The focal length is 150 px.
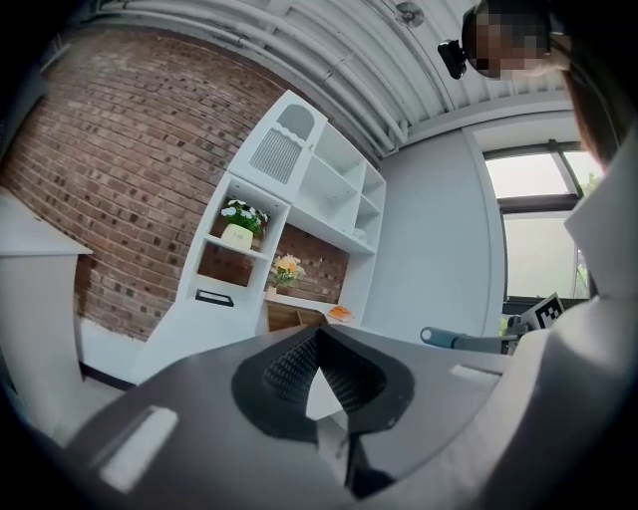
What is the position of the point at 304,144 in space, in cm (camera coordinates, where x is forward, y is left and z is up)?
(66.1, 7.1, 54.1)

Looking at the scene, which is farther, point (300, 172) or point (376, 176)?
point (376, 176)

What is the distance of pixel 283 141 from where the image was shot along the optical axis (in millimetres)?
603

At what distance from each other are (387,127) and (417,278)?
1.83 m

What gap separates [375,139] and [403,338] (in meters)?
1.96

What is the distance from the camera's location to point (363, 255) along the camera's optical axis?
1115 millimetres

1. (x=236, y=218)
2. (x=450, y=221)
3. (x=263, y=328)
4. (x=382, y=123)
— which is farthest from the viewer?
(x=382, y=123)

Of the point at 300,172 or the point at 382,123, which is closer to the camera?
the point at 300,172

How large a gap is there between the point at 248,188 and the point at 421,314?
1317 mm

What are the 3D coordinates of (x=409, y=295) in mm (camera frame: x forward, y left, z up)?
(1055, -712, -341)

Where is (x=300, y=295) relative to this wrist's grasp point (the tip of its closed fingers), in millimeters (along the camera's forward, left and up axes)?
(925, 137, -253)

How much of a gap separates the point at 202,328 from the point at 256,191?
20.25 inches

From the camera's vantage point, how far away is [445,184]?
105.3 cm

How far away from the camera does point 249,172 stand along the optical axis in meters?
0.52

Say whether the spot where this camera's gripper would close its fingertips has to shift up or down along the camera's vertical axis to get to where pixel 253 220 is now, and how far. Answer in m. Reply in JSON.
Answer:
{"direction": "up", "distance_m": 0.183}

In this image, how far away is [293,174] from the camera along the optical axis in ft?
2.07

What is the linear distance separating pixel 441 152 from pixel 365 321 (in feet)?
6.14

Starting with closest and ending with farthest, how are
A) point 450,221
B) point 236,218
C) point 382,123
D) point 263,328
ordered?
1. point 263,328
2. point 236,218
3. point 450,221
4. point 382,123

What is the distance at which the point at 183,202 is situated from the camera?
0.60m

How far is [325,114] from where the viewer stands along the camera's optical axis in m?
1.19

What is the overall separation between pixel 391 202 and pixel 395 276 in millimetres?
794

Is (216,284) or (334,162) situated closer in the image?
(216,284)

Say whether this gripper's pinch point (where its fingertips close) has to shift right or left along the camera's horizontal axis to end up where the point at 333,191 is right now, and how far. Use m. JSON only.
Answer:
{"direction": "right", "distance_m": 0.093}

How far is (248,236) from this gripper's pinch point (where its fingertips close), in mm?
571

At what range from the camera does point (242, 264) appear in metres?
0.81

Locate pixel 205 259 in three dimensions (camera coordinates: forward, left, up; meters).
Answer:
(0.681, 0.592, -0.039)

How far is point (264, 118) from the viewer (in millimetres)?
532
